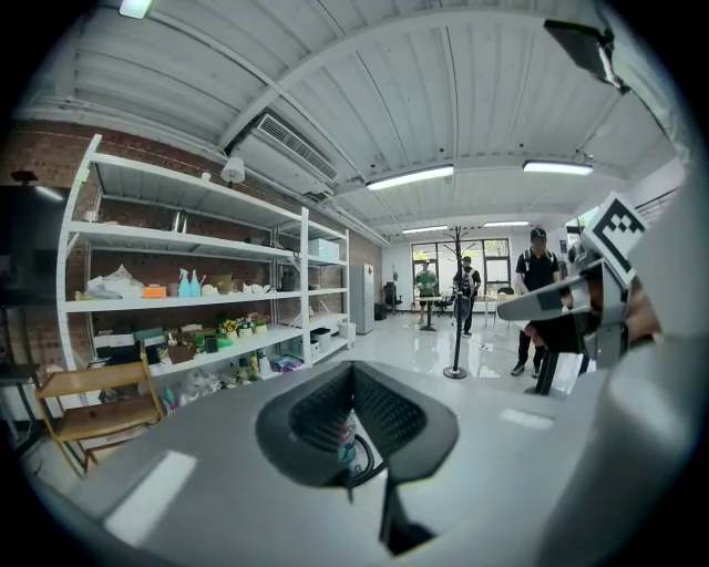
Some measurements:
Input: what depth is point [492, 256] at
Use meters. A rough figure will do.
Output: 4.8 m
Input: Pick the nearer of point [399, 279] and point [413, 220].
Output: Point [413, 220]
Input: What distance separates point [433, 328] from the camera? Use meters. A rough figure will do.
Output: 3.5 m
